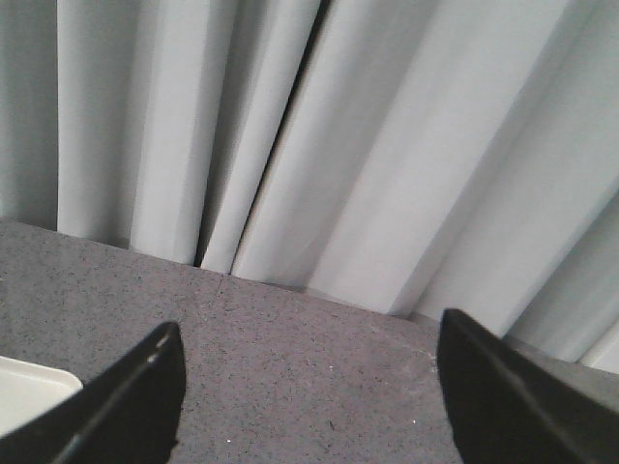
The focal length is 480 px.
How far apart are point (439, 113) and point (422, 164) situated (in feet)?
0.21

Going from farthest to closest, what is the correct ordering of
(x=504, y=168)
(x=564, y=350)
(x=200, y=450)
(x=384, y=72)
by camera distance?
(x=564, y=350) > (x=504, y=168) > (x=384, y=72) > (x=200, y=450)

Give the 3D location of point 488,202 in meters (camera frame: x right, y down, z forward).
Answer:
(0.245, -0.025, 0.642)

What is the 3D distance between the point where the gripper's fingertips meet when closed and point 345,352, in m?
0.53

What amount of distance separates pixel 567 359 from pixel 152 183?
65.5 centimetres

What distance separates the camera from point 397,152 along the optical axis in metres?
0.59

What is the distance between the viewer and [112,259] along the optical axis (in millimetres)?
639

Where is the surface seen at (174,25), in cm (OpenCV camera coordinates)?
(-13.6, -20.1, 49.4)

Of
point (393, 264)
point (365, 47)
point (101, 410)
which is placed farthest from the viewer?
point (393, 264)

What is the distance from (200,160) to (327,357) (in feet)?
0.95

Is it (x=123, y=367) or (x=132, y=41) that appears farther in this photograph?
(x=132, y=41)

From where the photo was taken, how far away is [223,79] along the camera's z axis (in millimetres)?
539

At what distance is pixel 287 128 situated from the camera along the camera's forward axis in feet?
1.82

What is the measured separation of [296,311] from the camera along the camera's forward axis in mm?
652

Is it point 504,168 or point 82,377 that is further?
point 504,168

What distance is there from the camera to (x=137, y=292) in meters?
0.60

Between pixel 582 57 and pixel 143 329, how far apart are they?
584mm

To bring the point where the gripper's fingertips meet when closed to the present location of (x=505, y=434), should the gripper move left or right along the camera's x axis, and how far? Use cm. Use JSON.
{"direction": "right", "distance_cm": 3.0}

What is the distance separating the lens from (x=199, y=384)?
1.726 ft

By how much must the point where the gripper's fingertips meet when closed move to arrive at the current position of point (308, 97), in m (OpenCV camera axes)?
(-0.001, -0.168, 0.409)

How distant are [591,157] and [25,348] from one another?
2.189ft

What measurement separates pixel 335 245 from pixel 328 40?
0.984 feet

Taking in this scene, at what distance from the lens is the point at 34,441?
0.07 meters

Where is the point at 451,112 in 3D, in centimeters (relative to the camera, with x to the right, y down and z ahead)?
(16.4, -12.3, 54.2)

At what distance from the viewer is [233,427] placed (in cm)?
49.8

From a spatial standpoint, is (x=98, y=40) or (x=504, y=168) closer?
(x=98, y=40)

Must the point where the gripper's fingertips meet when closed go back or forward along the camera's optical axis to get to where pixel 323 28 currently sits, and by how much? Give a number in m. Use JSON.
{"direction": "forward", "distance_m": 0.383}
